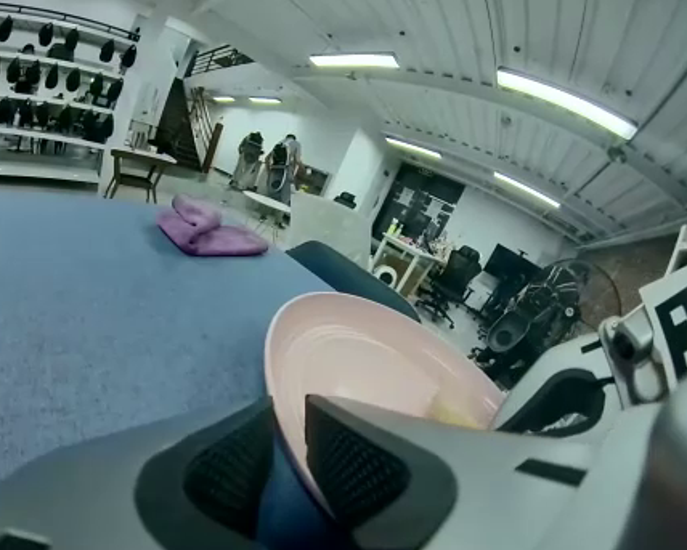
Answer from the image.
Check whether the surface at (294, 198) lies at a greater depth than the surface at (166, 416).
Answer: Yes
What's the distance to the surface at (260, 404) from the camera position?
Answer: Approx. 9.1 centimetres
Give the depth of the surface at (95, 92) relative to the camera.
Answer: Approx. 133.5 centimetres
Depth estimate for the surface at (111, 162), please.
Answer: Approx. 182.4 centimetres
Does the surface at (467, 390) lie beyond 9 centimetres of the camera?
Answer: Yes
Give me the depth of the surface at (268, 135).
Answer: Approx. 431.0 centimetres
